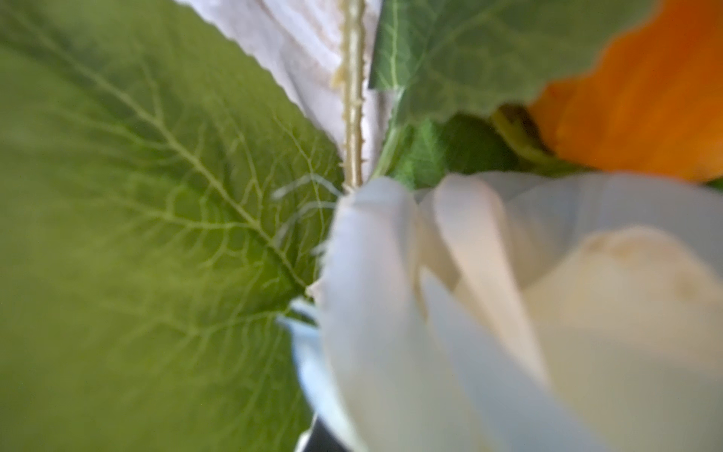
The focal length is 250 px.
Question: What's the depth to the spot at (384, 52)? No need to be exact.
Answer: 7 cm.

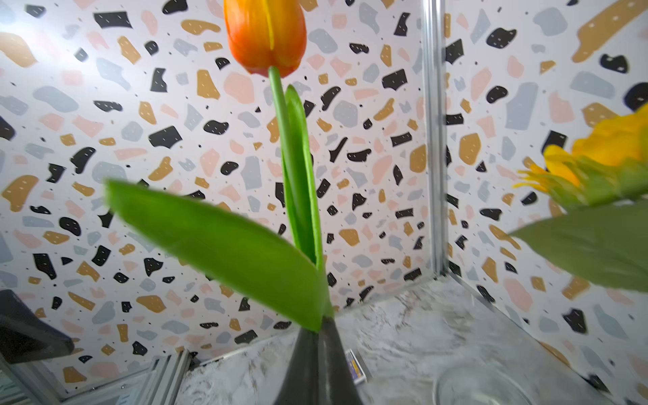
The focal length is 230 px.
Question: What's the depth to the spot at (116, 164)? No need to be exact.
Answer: 45 cm.

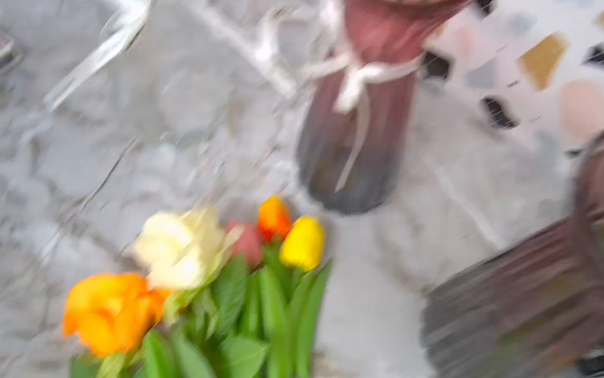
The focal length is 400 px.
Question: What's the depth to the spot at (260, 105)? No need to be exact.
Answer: 47 cm.

